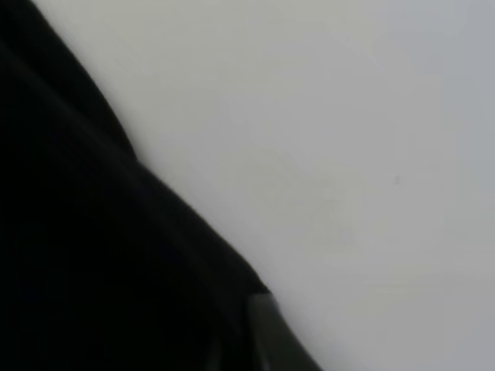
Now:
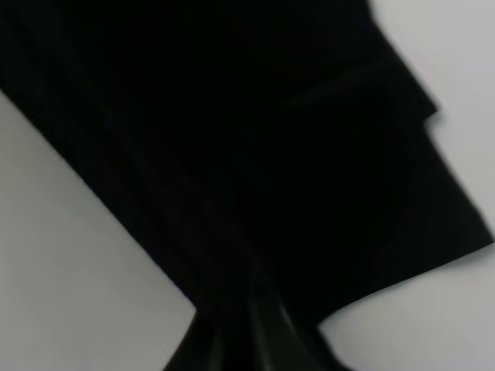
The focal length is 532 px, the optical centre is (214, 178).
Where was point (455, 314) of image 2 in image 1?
out of view
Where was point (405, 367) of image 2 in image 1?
out of view
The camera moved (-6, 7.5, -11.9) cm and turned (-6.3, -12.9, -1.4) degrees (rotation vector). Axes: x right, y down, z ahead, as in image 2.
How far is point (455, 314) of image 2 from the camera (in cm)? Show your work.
Match in image 1: out of view, so can't triangulate
Estimated depth: about 27.0 cm
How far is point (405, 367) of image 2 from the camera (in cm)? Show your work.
Match in image 1: out of view, so can't triangulate
Estimated depth: about 27.3 cm
